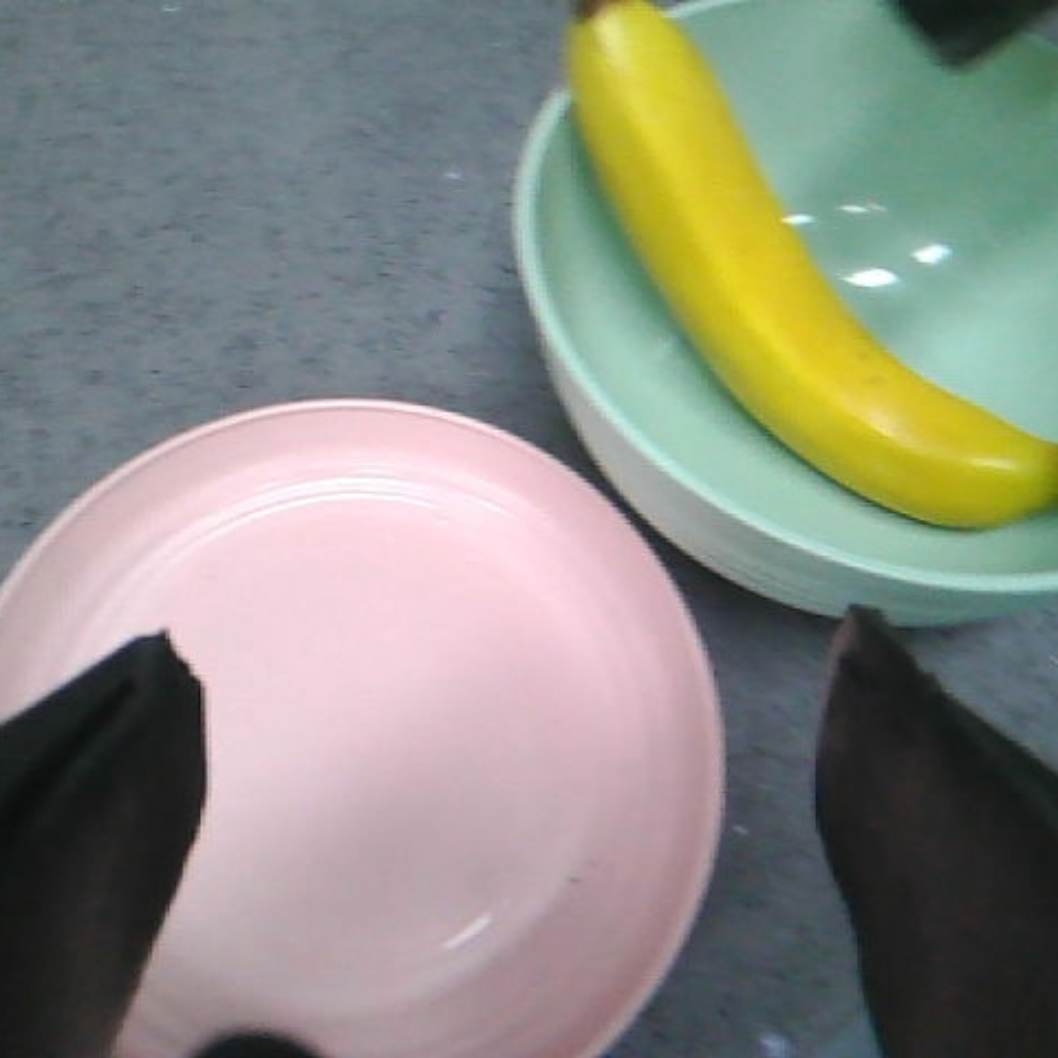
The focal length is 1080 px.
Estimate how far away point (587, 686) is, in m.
0.31
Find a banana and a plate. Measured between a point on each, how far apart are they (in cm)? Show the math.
Banana: pixel (695, 203), depth ≈ 29.2 cm
Plate: pixel (455, 849), depth ≈ 28.6 cm
Gap across the image ≈ 18.4 cm
Depth gap = 29.2 - 28.6 = 0.6 cm
Distance = √(gap across the image² + depth gap²) = √(18.4² + 0.6²) = 18.4 cm
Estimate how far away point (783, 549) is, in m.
0.24
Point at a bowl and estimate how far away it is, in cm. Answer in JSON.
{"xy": [1017, 225], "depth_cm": 34.3}
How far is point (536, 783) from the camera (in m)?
0.30
